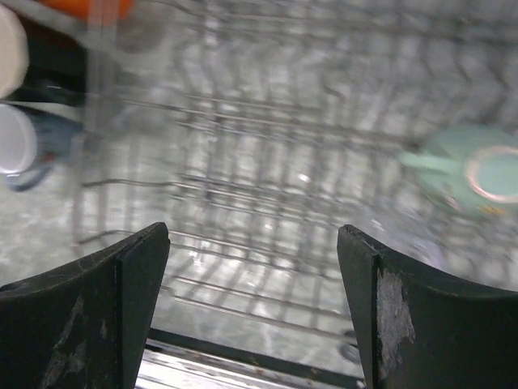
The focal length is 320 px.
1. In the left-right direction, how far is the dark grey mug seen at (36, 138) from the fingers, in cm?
22.2 cm left
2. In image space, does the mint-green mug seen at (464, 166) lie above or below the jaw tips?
above
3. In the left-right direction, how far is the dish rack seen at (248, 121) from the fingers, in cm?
1.5 cm left
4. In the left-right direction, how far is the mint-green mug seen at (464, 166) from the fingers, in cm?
16.1 cm right
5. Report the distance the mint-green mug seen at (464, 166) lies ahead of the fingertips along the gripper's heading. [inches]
3.7 in
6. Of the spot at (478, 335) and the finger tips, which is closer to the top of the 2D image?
the finger tips
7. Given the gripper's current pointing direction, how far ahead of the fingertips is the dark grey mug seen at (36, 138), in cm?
15.5 cm
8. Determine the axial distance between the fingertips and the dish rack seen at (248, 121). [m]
0.198 m
